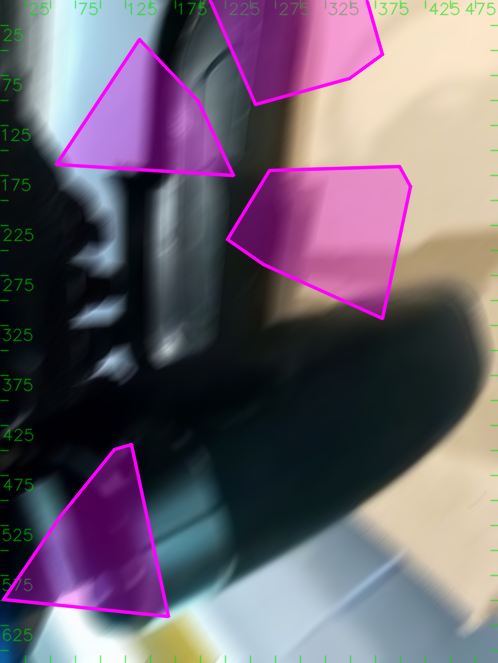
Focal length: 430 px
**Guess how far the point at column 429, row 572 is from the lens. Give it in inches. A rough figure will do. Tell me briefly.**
It's 7 inches away.

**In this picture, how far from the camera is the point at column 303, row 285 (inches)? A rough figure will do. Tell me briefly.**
8 inches, roughly.

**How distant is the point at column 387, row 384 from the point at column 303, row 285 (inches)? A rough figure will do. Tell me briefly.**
Somewhere around 5 inches.

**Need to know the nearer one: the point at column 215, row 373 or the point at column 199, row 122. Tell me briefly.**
The point at column 215, row 373 is nearer the lens.

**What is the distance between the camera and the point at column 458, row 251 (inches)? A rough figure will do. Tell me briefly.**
6 inches or so.

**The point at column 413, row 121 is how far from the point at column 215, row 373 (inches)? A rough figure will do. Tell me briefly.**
It's about 6 inches.

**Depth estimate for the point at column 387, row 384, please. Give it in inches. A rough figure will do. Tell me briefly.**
Roughly 3 inches from the viewpoint.

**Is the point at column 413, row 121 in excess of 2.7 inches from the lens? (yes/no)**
yes

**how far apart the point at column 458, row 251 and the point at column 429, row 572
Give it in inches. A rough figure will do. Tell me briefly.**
Approximately 5 inches.

